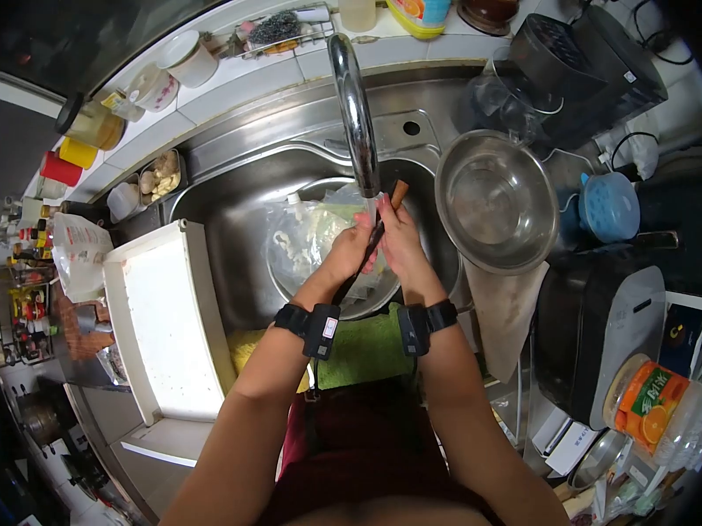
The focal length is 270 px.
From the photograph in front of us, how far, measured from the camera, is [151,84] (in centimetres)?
30.5

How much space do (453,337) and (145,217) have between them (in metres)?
0.714

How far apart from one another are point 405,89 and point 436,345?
0.596 metres

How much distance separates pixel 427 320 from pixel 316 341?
15.2cm

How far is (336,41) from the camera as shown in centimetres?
17.7

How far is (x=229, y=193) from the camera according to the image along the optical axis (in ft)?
2.132

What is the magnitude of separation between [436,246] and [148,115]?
0.716 metres

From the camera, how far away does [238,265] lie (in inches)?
28.17

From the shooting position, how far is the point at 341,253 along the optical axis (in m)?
0.406

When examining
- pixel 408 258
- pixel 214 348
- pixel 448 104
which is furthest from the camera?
pixel 448 104

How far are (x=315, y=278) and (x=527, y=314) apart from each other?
1.354 ft

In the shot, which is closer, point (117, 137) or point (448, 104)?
point (117, 137)

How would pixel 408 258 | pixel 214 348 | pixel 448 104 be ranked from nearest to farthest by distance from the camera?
pixel 408 258
pixel 214 348
pixel 448 104

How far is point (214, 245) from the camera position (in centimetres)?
67.7

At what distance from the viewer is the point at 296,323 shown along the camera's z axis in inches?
13.51

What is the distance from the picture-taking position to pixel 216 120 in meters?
0.455

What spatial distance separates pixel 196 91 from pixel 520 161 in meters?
0.628

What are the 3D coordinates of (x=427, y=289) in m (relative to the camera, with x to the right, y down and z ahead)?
(0.107, 0.037, 0.366)

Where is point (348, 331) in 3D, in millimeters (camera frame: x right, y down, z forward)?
(-4, 126, 485)

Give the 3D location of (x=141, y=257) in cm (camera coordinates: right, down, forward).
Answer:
(-49.3, -1.8, 49.9)

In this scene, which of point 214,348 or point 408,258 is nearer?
point 408,258

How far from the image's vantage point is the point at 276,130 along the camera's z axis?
0.519 metres
